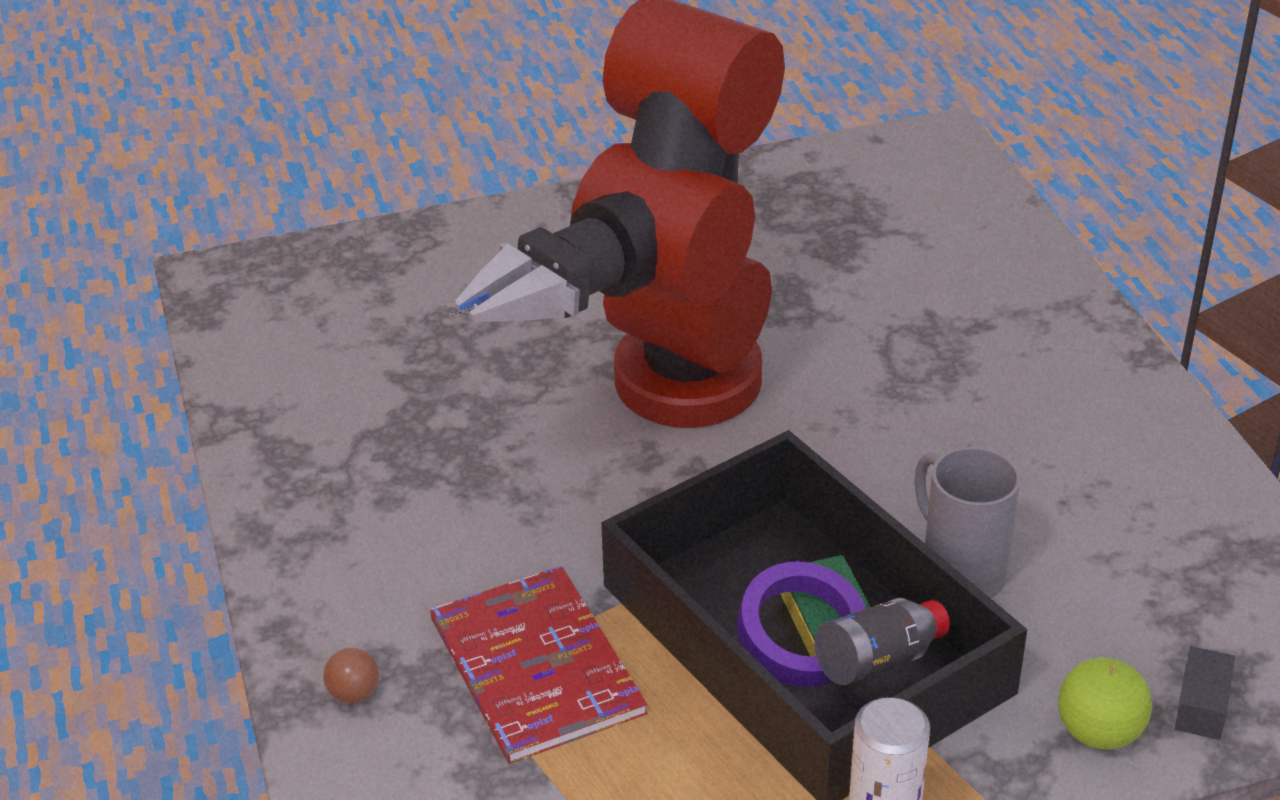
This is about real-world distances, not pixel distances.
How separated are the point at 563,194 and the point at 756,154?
226 millimetres

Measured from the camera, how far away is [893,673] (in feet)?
5.405

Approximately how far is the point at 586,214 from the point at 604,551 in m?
0.284

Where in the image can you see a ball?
(351,675)

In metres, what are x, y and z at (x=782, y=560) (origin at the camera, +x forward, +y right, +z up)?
(1.751, 0.124, -0.139)

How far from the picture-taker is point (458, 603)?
1706 mm

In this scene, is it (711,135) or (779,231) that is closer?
(711,135)

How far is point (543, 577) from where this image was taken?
5.669 ft

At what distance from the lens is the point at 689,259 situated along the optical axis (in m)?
1.649

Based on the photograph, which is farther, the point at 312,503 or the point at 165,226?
the point at 165,226

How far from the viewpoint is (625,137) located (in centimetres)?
371.4

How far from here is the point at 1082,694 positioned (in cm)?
155.5

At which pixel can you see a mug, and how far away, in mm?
[970, 524], 1656 mm

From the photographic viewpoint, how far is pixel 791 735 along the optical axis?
154.4cm

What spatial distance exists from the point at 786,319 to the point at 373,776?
680 mm

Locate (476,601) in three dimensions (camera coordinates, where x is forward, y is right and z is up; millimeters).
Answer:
(1707, -138, -170)

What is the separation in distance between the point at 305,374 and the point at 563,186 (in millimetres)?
404

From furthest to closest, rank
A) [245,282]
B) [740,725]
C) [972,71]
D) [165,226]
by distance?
[972,71] → [165,226] → [245,282] → [740,725]

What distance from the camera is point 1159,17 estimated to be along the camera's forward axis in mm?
4021
